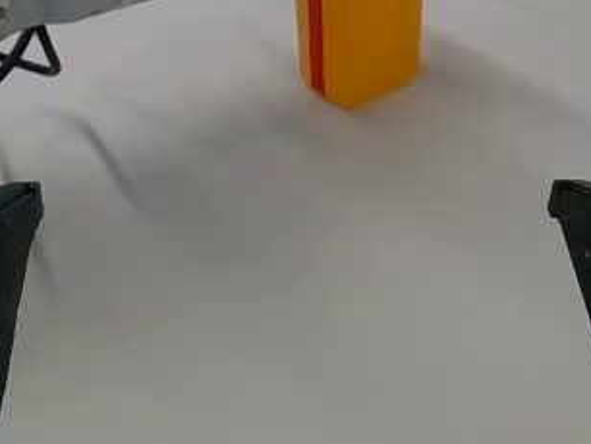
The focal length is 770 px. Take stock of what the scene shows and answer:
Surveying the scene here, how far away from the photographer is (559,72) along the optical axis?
0.364 metres

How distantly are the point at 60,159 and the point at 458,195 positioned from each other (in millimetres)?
180

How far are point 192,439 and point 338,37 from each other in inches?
7.53

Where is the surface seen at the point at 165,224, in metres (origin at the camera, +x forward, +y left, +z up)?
(0.304, 0.052, -0.001)

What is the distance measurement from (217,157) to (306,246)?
0.073 metres

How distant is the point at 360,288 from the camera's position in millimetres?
268

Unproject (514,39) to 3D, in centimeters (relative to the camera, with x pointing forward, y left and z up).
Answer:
(39.3, -11.1, 9.3)

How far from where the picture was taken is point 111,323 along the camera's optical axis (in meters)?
0.266

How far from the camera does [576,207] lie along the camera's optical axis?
104 mm

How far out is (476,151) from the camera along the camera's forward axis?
12.70 inches

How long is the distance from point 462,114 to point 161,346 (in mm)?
172

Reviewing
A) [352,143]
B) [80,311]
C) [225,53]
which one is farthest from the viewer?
[225,53]

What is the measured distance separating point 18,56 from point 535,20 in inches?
10.46

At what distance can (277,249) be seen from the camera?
28.8 centimetres

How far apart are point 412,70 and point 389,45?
22 millimetres

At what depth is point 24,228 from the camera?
9.5 centimetres

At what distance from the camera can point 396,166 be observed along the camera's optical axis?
12.54 inches

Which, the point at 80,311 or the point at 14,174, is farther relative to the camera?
the point at 14,174

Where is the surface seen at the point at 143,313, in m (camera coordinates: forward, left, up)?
(0.268, 0.053, -0.032)

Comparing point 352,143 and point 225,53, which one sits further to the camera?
point 225,53

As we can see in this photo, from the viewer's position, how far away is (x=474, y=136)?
331 millimetres

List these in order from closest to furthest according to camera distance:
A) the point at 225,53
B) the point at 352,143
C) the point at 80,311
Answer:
the point at 80,311 → the point at 352,143 → the point at 225,53
